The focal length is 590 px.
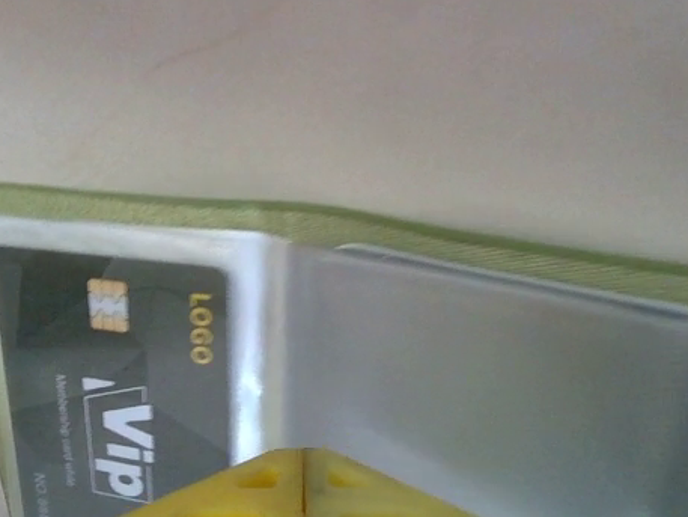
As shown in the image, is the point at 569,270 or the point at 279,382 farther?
the point at 279,382

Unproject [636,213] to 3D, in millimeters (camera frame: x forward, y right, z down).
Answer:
(89, 42, -6)

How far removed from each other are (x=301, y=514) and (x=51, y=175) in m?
0.127

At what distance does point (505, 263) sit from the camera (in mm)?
99

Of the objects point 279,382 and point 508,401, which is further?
point 279,382

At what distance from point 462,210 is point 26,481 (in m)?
0.132

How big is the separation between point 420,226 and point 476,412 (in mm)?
35

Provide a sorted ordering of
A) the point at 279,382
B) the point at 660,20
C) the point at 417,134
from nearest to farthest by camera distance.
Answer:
the point at 660,20 < the point at 417,134 < the point at 279,382

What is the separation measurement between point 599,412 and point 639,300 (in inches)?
0.77

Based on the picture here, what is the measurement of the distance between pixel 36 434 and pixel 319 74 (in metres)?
0.112

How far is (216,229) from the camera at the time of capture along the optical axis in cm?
12.2

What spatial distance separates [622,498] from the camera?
0.098 meters

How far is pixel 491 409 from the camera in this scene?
106 millimetres

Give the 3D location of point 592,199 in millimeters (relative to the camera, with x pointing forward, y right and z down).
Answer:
(91, 37, -9)

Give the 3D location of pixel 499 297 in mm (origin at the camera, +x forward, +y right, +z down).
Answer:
(101, 26, 7)

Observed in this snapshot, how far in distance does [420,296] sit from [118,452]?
0.271 feet

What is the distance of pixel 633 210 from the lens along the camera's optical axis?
0.291 feet

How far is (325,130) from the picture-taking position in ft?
0.365

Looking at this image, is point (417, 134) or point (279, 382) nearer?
point (417, 134)

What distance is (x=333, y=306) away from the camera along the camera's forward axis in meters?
0.119

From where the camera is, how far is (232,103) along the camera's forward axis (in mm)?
121

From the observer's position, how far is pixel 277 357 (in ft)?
0.409

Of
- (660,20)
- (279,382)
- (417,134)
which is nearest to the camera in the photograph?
(660,20)
